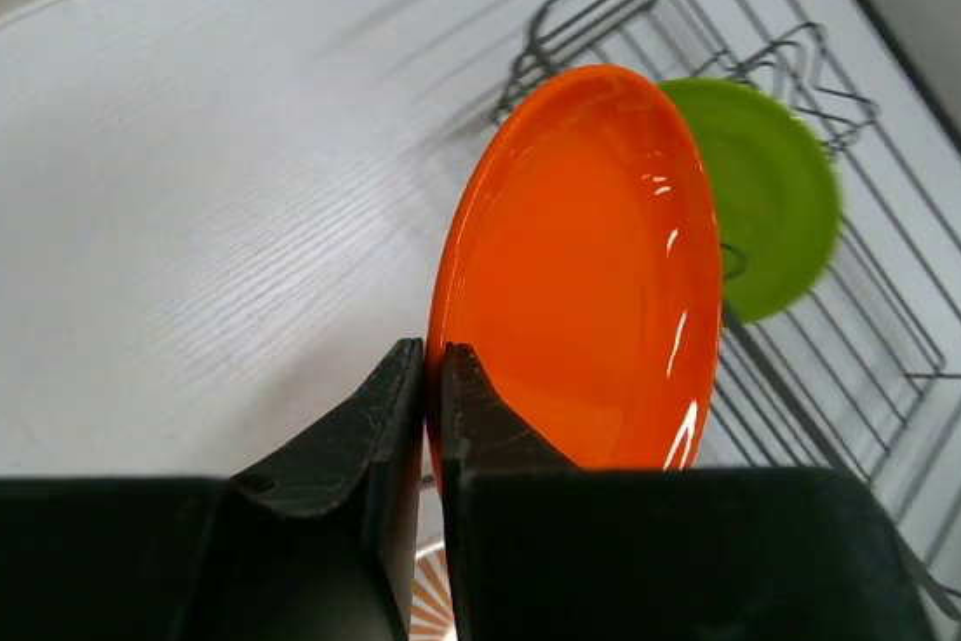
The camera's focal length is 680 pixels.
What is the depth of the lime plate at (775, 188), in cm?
37.6
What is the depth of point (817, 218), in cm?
35.3
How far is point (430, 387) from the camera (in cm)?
13.2
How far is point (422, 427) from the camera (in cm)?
13.0
